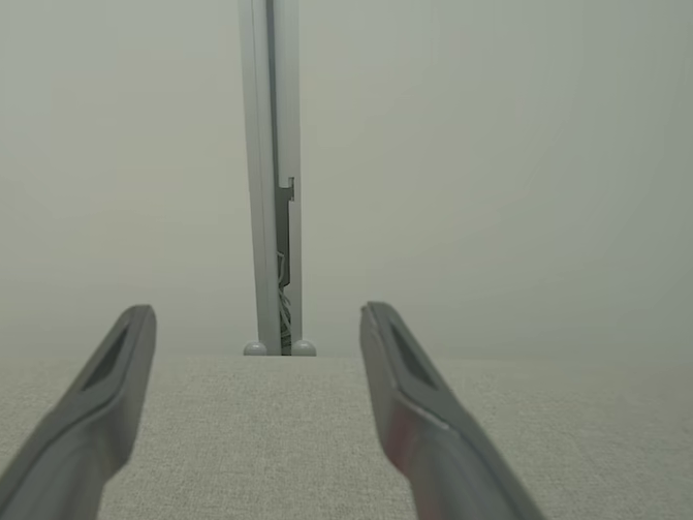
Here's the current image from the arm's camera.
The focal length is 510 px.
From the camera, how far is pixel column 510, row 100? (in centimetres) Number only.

68.8

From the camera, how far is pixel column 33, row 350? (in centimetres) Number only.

78.7

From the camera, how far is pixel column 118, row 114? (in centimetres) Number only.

67.7

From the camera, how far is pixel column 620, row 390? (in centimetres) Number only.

44.8

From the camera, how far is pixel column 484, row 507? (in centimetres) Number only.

6.6

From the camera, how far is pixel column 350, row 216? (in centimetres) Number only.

73.3

